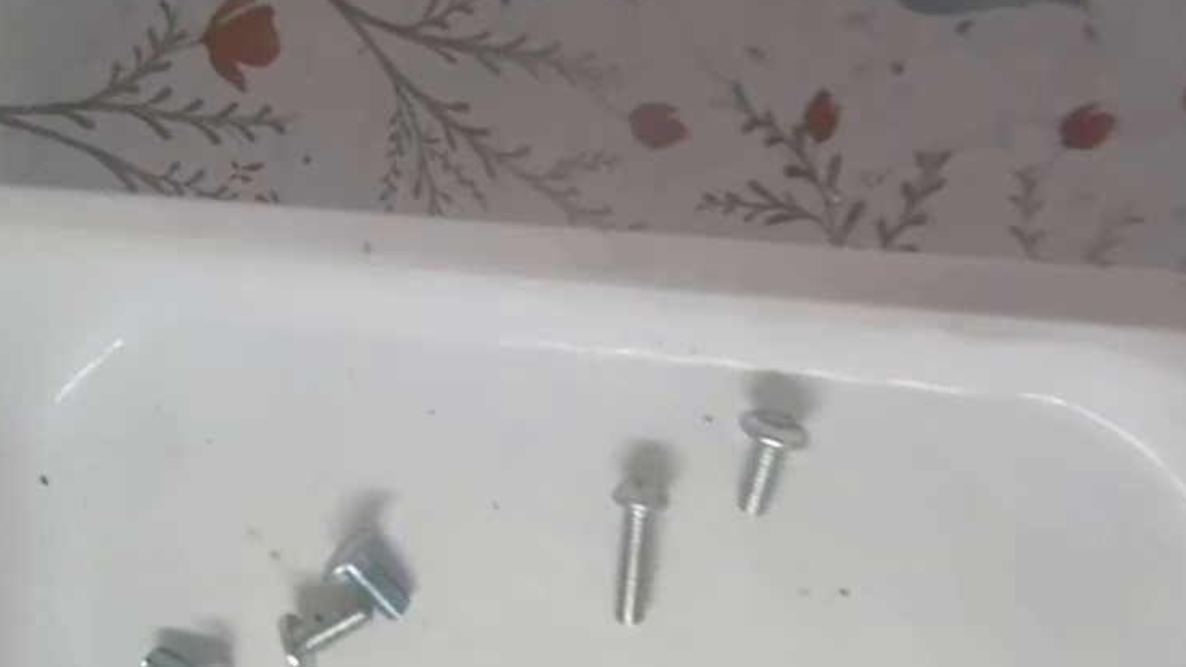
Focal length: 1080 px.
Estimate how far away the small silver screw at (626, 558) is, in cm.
17.7
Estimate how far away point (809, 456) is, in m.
0.184
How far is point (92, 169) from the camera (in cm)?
21.2
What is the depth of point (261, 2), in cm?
20.2
